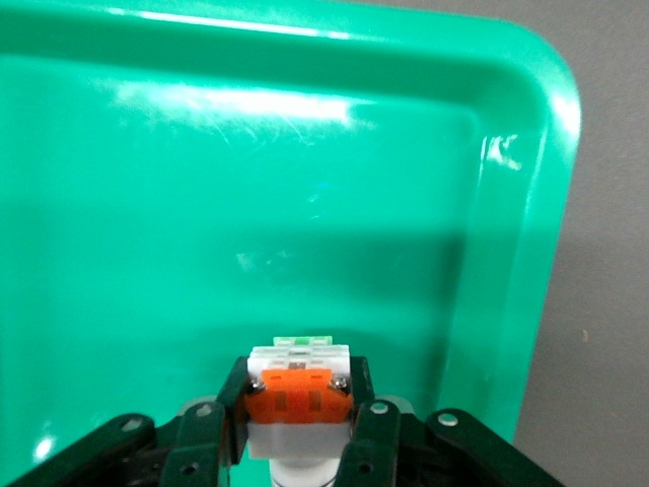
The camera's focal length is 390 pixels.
What distance is point (x=445, y=57) from the camera at? Use centimeters. Return JSON.

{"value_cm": 13.7}

Give me the direct distance from point (x=185, y=180) to point (x=360, y=387). Use centimeters. Return JSON.

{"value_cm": 11.2}

In this photo, does point (x=454, y=289) lie less than 40 centimetres from the point the shot was taken from? Return JSON.

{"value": true}

If you measured straight from point (x=454, y=289) to point (x=82, y=38) with a ruler, what would you get? Use centimeters. Return JSON.

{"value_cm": 18.3}

How much distance separates the camera from point (x=82, y=38)? Use centimeters. Return JSON.

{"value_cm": 14.9}

Is point (x=380, y=232) less than 35 centimetres from the camera? Return JSON.

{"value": true}

